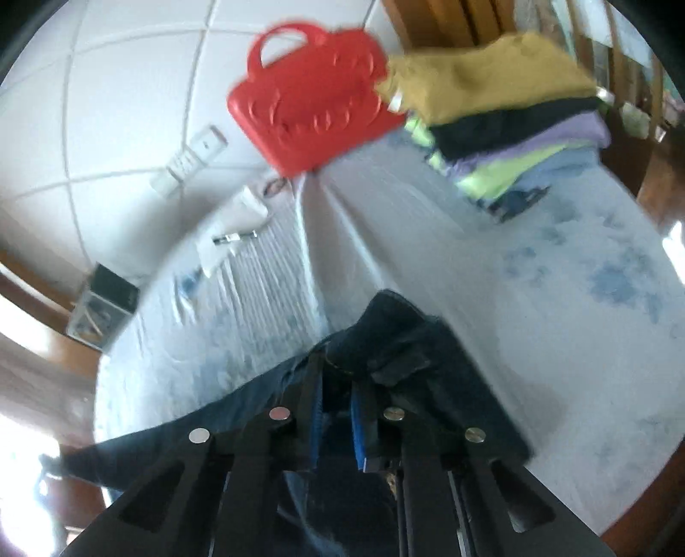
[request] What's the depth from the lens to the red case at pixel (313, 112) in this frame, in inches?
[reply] Approximately 14.8 in.
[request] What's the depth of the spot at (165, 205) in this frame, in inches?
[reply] Approximately 25.8 in.
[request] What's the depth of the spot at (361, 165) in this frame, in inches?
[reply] Approximately 17.1 in.
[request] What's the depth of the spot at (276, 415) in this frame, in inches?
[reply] Approximately 3.1 in.
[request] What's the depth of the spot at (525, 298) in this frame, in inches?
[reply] Approximately 8.6 in.
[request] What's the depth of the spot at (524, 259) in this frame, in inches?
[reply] Approximately 9.3 in.
